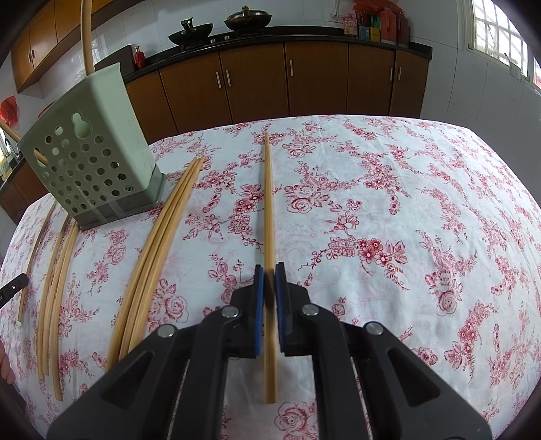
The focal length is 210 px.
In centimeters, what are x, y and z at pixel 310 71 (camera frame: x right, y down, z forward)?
(25.4, -92.4, 102.8)

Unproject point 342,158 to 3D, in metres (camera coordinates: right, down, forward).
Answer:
(0.080, -0.068, 0.210)

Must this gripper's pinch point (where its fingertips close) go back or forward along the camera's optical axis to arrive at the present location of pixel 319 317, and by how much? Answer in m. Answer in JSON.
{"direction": "back", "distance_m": 0.061}

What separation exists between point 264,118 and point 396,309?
1.37 m

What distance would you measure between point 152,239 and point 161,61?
1.30 meters

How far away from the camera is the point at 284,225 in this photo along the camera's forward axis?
15.8cm

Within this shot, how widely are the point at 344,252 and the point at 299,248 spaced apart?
0.106 ft

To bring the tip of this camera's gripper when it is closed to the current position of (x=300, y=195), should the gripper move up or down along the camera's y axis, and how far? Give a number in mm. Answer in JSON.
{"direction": "up", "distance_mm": 59}

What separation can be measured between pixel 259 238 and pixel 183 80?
1282mm

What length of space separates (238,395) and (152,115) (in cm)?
147.3

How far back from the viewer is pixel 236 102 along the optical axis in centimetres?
114.0

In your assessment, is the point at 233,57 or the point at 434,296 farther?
the point at 233,57

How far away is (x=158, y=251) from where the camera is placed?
0.479ft

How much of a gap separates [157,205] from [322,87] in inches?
52.64

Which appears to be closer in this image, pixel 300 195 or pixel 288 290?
pixel 288 290

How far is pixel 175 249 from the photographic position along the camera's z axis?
0.15m

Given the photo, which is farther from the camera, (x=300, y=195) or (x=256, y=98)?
(x=256, y=98)

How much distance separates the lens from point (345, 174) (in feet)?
0.63

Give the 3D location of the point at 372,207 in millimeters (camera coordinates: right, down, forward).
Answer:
(88, -11, 161)

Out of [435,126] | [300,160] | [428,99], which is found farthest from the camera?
[428,99]

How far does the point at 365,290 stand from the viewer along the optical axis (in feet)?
0.38

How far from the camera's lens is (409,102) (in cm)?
117.8

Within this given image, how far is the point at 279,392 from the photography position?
8.4 cm

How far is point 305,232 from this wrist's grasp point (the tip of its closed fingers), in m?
0.04

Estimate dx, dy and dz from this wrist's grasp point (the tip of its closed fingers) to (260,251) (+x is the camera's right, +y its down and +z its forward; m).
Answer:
(-0.007, -0.015, 0.016)

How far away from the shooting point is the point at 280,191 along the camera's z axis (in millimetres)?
183

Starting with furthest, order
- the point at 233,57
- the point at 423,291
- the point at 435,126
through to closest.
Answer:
the point at 233,57
the point at 435,126
the point at 423,291
